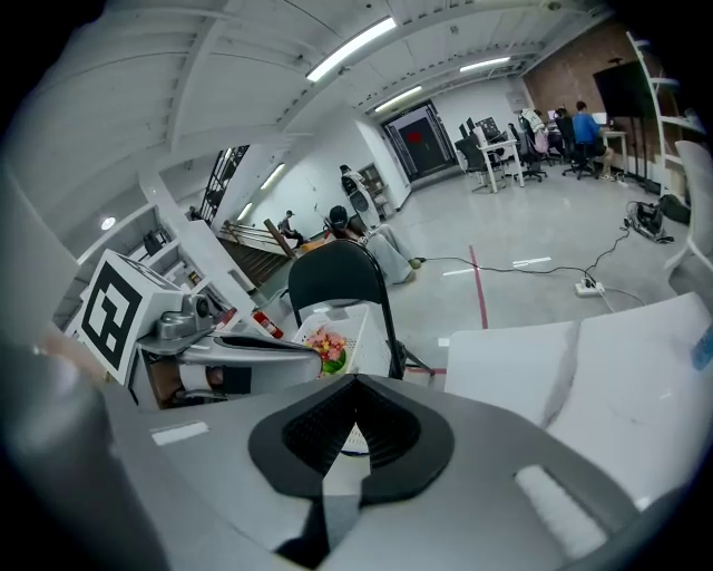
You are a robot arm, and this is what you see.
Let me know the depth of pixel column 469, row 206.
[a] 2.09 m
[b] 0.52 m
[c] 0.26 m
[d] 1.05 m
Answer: [a]
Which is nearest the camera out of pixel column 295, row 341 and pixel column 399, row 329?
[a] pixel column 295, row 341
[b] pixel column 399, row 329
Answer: [a]
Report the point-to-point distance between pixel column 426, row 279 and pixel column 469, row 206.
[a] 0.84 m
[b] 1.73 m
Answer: [b]
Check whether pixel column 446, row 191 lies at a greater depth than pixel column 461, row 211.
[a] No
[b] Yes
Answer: [b]
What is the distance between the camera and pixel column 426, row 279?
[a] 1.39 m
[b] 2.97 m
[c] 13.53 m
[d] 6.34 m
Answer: [a]
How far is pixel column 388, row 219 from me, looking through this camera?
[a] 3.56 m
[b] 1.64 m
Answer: [a]
